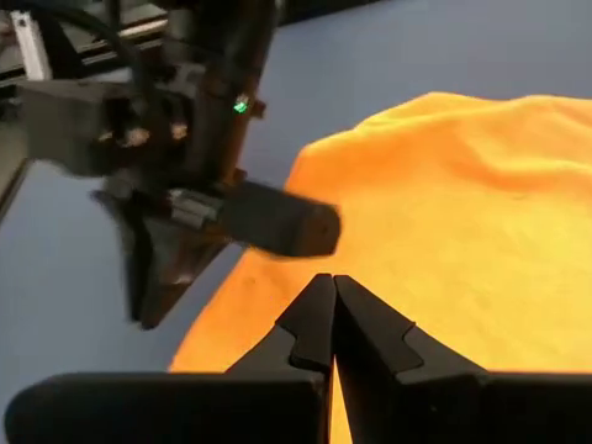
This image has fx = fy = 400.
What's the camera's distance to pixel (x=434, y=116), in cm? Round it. About 37cm.
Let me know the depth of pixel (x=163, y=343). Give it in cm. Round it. Estimated at 27cm.
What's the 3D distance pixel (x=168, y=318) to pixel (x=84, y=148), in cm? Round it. approx 16cm
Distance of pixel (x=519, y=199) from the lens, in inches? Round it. About 13in from the camera.
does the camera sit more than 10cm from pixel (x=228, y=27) Yes
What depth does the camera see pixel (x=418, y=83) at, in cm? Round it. About 46cm from the camera.
